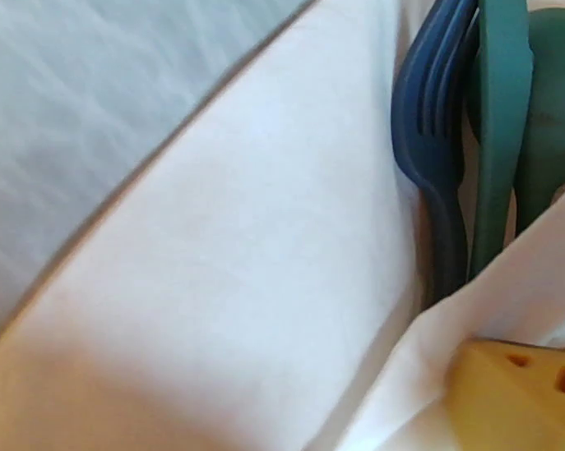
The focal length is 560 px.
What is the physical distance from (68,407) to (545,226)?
9.1 cm

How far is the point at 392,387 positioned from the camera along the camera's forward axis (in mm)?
99

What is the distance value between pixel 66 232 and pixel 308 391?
0.161 ft

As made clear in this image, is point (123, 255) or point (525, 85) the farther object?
point (525, 85)

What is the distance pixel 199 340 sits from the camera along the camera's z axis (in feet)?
0.256

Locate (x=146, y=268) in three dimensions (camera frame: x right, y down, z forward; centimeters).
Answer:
(-1.8, 0.6, 7.2)

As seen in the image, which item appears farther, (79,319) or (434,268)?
(434,268)

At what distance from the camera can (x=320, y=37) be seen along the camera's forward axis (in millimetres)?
90

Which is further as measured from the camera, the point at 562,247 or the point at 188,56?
the point at 562,247

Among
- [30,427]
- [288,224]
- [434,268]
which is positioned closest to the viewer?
[30,427]

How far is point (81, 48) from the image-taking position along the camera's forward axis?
65 millimetres

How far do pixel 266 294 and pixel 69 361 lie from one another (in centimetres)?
3.2

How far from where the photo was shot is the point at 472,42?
104mm

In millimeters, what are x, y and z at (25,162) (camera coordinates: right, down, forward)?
(-31, -8, 62)

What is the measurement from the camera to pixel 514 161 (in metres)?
0.101

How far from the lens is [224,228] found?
0.080 meters

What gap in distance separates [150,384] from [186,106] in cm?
3.9

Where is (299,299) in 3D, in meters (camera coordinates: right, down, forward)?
(0.003, 0.012, 0.089)

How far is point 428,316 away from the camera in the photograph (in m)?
0.098

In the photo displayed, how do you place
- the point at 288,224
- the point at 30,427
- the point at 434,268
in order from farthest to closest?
the point at 434,268
the point at 288,224
the point at 30,427

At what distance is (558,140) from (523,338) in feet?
0.138

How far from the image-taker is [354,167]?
9.5 centimetres
